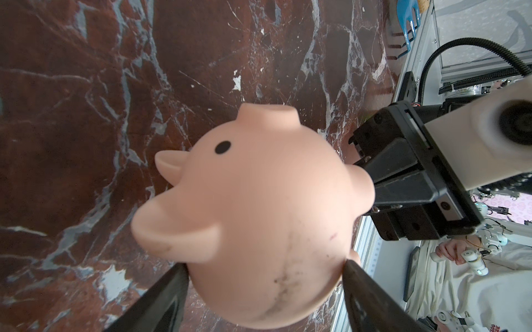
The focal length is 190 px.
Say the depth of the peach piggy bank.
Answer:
0.069 m.
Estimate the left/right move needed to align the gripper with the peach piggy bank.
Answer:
Left 0.003 m.
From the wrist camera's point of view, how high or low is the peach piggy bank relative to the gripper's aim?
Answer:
Up 0.042 m.
